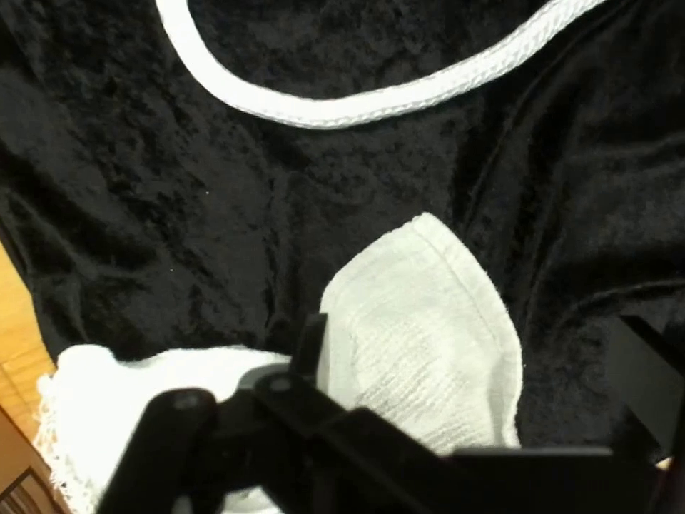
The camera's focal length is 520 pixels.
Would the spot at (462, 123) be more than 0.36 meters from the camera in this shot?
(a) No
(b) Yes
(a)
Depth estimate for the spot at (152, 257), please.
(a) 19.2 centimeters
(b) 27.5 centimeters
(b)
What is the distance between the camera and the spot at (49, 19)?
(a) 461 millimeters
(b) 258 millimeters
(b)
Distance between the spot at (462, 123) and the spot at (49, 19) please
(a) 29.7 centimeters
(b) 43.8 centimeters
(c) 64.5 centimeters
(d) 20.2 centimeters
(d)
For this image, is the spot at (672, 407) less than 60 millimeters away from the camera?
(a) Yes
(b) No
(b)
